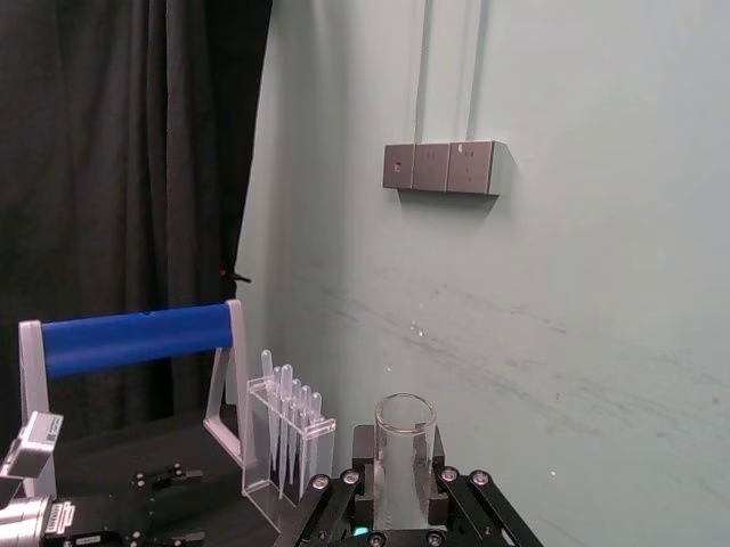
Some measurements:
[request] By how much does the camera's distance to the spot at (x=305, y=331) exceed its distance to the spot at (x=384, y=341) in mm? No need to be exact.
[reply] 261 millimeters
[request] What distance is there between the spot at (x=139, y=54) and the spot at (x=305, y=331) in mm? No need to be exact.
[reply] 771 millimeters
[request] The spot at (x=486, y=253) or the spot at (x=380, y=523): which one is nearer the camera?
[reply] the spot at (x=380, y=523)
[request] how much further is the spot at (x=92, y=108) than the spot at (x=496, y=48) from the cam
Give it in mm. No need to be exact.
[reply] 318 millimeters
